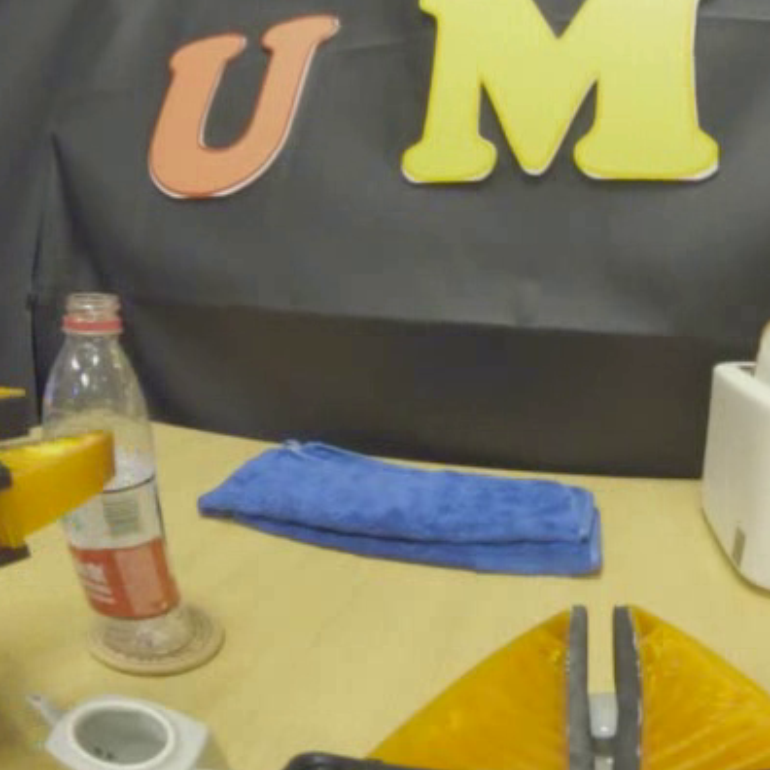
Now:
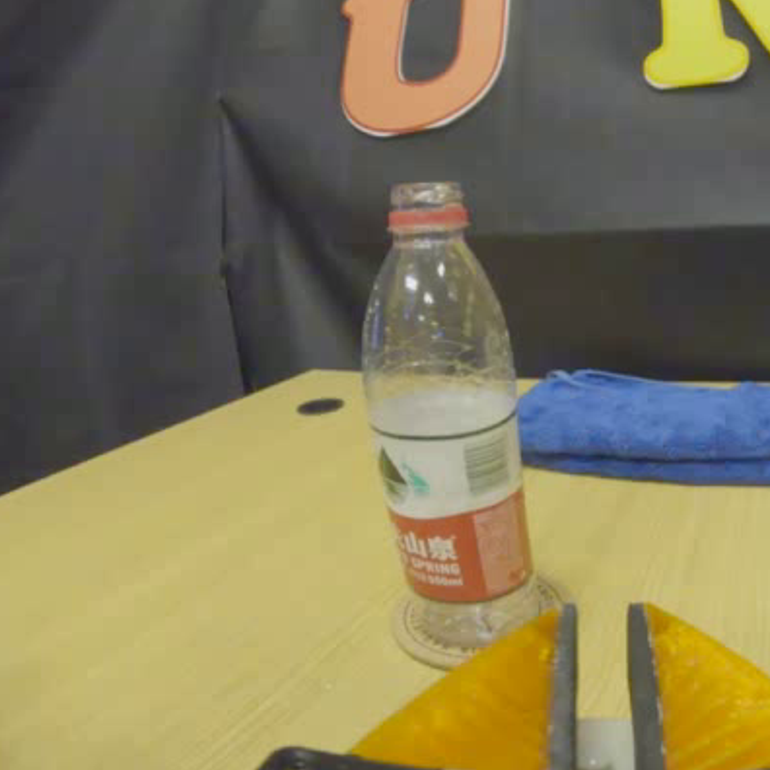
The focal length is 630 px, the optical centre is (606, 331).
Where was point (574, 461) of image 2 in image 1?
[270, 523]
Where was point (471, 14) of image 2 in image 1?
[271, 87]
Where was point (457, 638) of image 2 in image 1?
[133, 650]
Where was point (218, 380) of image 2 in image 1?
[14, 404]
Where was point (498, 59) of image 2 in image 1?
[283, 136]
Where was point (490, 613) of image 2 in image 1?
[157, 634]
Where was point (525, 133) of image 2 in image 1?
[290, 211]
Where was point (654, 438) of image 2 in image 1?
[337, 513]
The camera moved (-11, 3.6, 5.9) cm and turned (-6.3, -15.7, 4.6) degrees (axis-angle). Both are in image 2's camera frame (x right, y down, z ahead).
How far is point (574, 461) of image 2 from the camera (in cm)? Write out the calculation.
In image 1: (270, 523)
Lens distortion: too large to triangulate
Estimated depth ≈ 48.4 cm
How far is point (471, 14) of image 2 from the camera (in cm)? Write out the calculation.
In image 1: (271, 87)
Lens distortion: too large to triangulate
Estimated depth ≈ 71.4 cm
